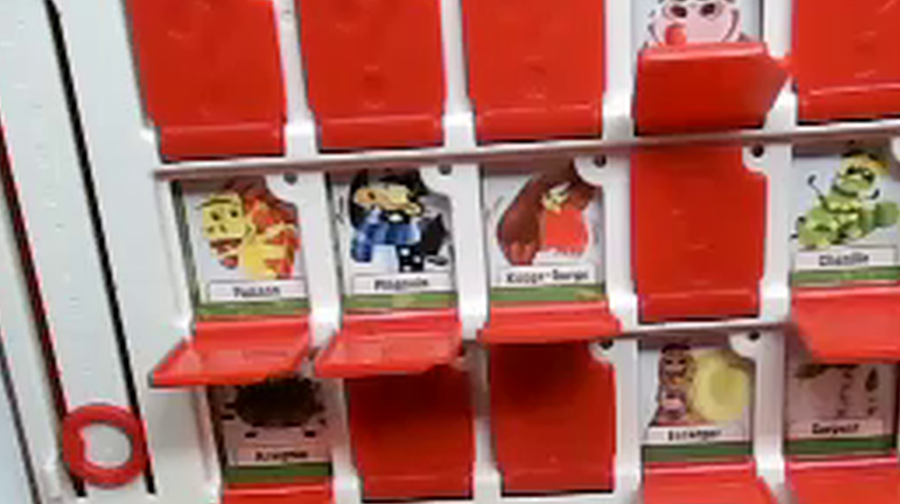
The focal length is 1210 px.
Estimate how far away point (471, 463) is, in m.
0.272
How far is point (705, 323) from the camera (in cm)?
25.8
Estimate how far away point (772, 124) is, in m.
0.243
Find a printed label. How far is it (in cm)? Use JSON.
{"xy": [856, 197], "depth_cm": 25.6}
